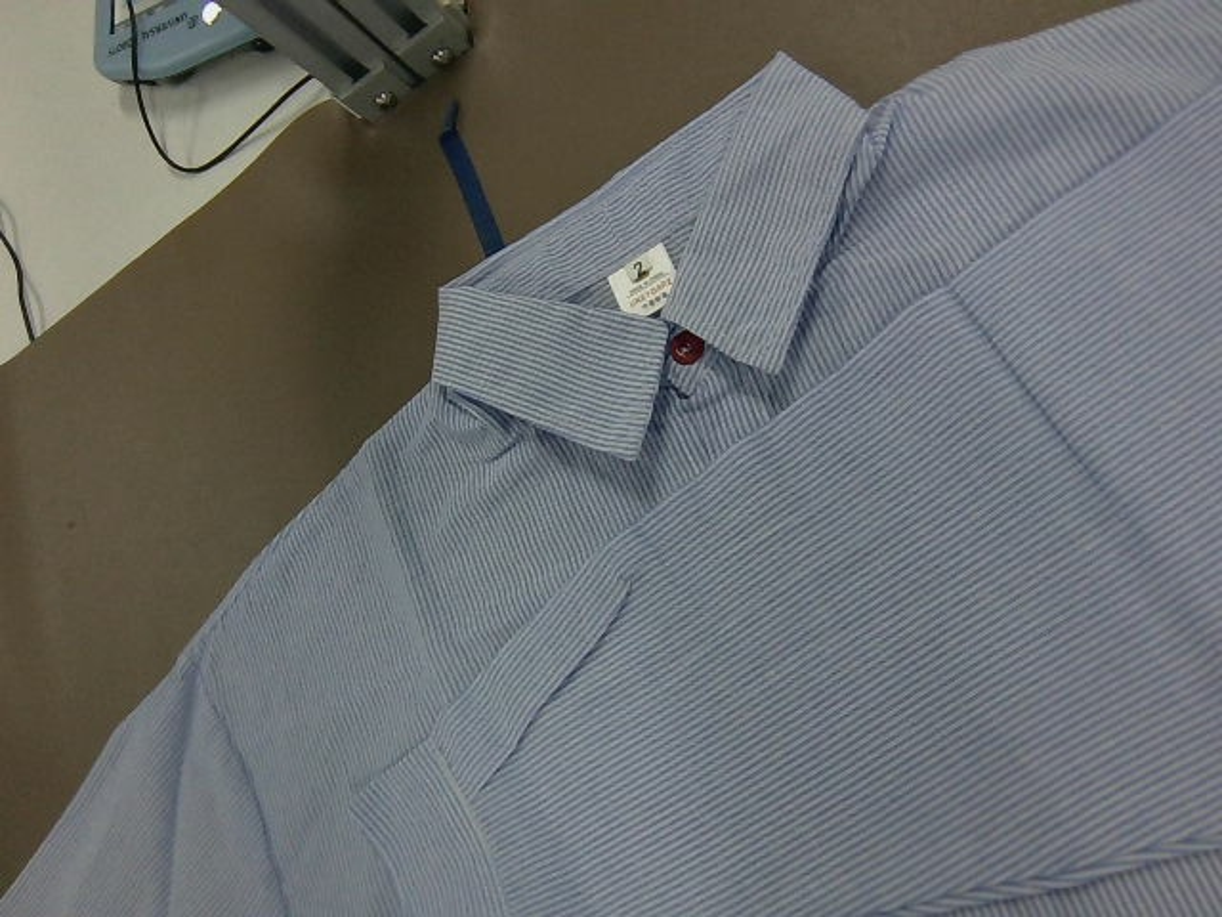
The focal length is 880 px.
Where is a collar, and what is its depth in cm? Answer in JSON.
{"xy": [749, 182], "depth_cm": 32.1}
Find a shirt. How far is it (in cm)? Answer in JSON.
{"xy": [808, 214], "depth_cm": 31.2}
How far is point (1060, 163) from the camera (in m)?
0.287
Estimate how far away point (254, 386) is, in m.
0.424
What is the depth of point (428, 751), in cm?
34.8
